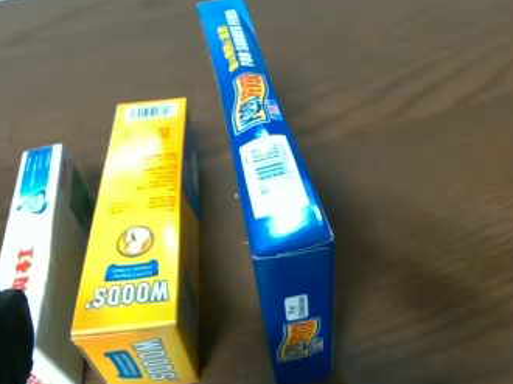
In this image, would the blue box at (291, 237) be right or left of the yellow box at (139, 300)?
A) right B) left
A) right
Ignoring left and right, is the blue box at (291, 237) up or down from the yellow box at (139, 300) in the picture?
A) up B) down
A) up
